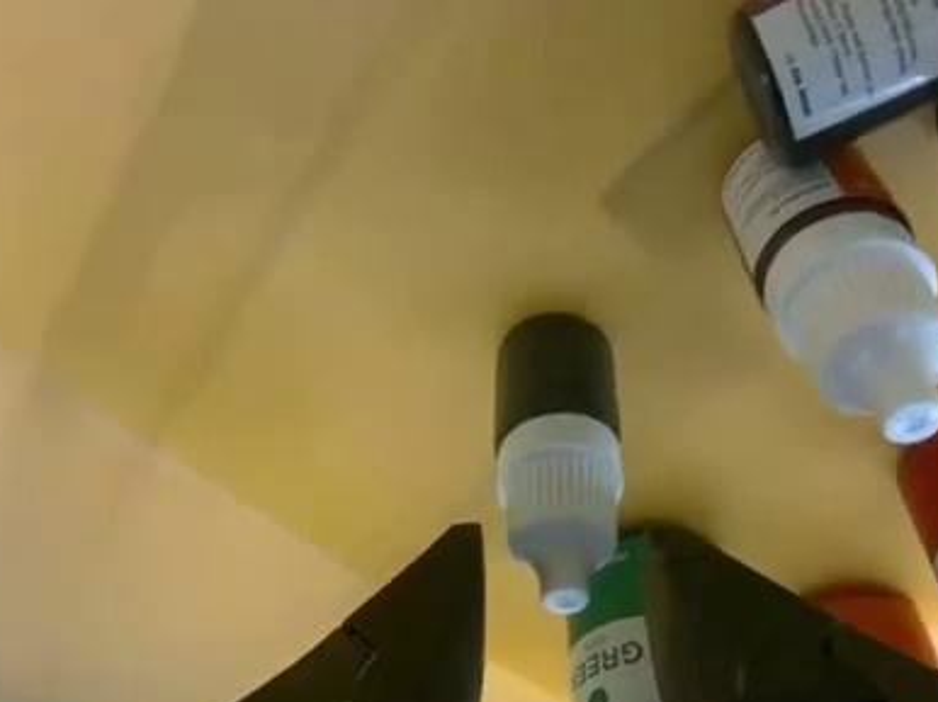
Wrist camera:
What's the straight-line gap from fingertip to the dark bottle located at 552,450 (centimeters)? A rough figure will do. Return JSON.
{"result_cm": 2}

